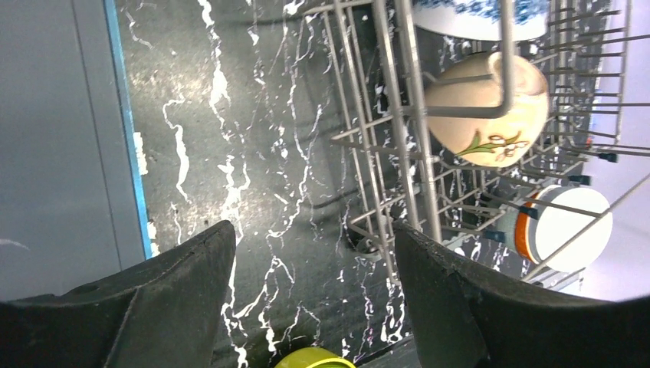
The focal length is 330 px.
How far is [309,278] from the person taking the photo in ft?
1.20

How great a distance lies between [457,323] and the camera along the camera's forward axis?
0.269ft

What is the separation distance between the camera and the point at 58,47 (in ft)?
0.61

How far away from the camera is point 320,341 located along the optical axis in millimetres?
393

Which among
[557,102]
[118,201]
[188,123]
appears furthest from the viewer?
[557,102]

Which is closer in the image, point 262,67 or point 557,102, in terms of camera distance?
point 262,67

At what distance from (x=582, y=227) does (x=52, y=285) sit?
1.853ft

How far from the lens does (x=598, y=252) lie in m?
0.45

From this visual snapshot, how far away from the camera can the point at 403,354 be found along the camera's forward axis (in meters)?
0.48

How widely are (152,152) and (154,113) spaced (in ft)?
0.10

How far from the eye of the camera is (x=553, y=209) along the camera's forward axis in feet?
1.39

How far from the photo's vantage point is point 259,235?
1.063ft

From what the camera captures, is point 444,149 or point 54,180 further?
point 444,149

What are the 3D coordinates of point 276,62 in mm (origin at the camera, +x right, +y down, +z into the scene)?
(-39, -113, 299)

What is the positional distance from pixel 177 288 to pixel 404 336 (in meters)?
0.46

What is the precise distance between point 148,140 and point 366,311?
0.32 metres

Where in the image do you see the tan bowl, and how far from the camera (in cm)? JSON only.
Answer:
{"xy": [465, 133], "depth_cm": 29.4}

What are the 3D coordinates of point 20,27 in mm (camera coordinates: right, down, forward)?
(-162, -87, 178)

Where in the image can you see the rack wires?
(384, 115)
